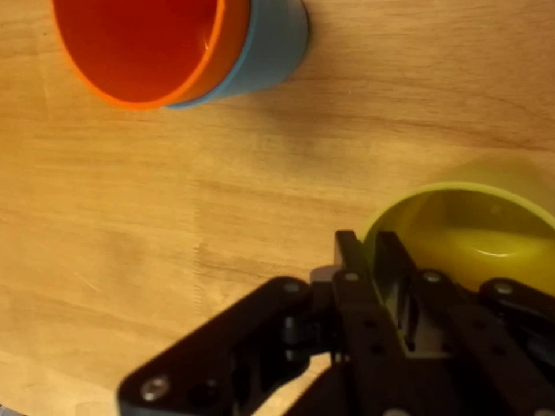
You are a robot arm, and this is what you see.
what is distance between the blue cup @ (276, 47) and the red cup @ (141, 49)
A. 2.8 cm
B. 0.6 cm
C. 6.2 cm
D. 1.3 cm
Answer: C
From the camera, how far is the red cup @ (141, 49)?
A. 19.5 cm
B. 29.5 cm
Answer: A
What's the distance from my viewpoint to point (73, 30)?
A. 12.0 cm
B. 16.8 cm
Answer: B
Does point (77, 341) lie farther from the camera than the blue cup @ (276, 47)?
A. Yes
B. No
Answer: A
Please determine how far apart the yellow cup @ (495, 231) and point (324, 200) are.
A. 9.2 cm
B. 16.3 cm
Answer: A
the depth at point (248, 114)?
A. 25.7 cm
B. 49.4 cm
C. 94.9 cm
Answer: A
Camera-to-yellow cup @ (495, 231) range?
A. 72.0 cm
B. 20.4 cm
C. 38.3 cm
D. 135.3 cm
Answer: B
Between point (324, 200) and point (71, 345), which is nearer the lens?
A. point (71, 345)
B. point (324, 200)
Answer: B
